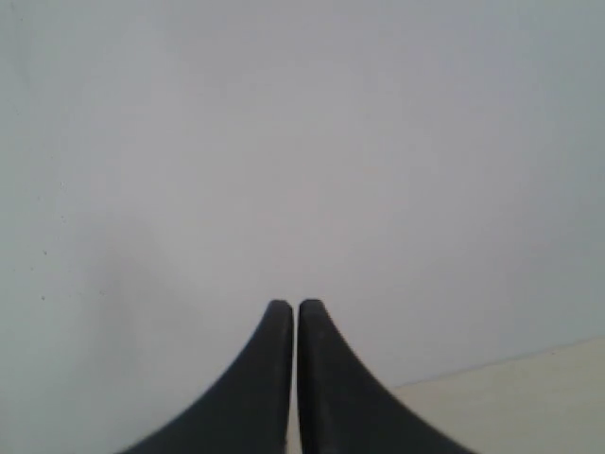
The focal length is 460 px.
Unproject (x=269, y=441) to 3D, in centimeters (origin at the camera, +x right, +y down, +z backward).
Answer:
(-0.4, 3.0, -6.1)

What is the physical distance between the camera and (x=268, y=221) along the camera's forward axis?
63.0 centimetres

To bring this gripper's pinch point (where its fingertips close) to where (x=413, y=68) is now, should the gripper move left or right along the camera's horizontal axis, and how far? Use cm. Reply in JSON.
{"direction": "right", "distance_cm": 14.1}

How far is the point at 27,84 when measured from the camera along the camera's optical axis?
577mm

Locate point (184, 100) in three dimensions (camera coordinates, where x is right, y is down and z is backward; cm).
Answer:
(-14.5, -13.3, -58.6)

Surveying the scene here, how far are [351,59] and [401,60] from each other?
0.205ft

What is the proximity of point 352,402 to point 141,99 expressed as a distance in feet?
1.89

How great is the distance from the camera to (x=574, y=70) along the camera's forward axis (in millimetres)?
589

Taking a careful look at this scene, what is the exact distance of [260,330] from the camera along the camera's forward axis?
9.5 centimetres

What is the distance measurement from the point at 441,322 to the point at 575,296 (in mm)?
192

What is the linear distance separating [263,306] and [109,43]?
395mm

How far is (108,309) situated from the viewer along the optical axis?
66.0 cm

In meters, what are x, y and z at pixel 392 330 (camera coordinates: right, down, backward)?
(0.134, 0.180, -0.680)

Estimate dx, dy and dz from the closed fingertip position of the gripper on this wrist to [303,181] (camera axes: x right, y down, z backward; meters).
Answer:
(0.005, -0.066, -0.497)

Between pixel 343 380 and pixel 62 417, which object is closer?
pixel 343 380

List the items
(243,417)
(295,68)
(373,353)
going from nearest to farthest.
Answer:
(243,417), (295,68), (373,353)

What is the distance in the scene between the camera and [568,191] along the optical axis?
0.63 metres

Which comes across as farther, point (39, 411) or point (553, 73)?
point (39, 411)

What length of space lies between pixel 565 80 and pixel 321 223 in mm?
357

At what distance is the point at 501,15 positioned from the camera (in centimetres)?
57.2

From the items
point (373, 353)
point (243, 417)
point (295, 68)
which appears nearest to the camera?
point (243, 417)

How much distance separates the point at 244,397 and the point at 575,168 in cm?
66.6

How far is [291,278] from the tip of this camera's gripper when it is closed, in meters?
0.54

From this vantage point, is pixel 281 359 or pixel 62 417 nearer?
pixel 281 359

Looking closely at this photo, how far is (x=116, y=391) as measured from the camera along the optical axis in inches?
27.16

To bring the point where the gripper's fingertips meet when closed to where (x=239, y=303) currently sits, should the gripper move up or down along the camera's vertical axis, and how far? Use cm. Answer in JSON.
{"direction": "down", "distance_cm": 10.5}

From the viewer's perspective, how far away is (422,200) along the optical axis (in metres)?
0.63
